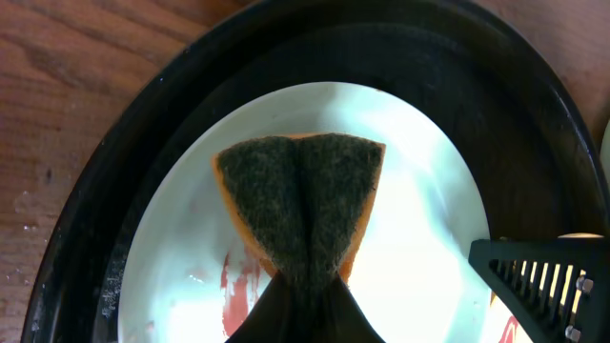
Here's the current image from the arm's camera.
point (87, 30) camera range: 4.9 in.
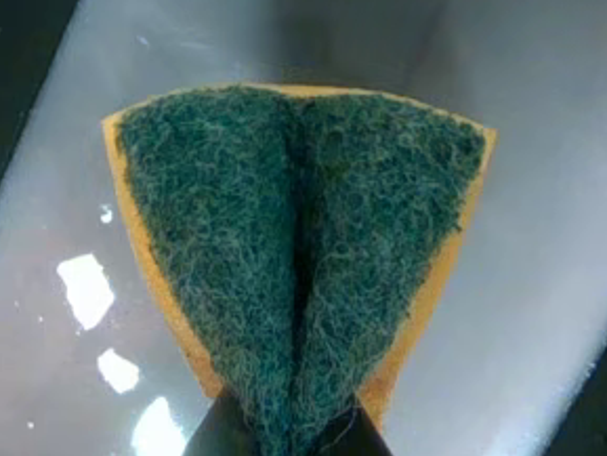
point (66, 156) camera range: 7.0 in.
